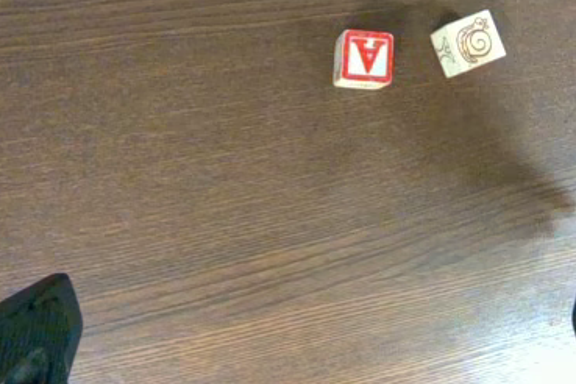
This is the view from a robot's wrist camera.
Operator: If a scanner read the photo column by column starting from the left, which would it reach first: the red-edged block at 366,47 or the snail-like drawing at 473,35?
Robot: the red-edged block
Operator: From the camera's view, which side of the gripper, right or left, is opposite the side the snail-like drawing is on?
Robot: left
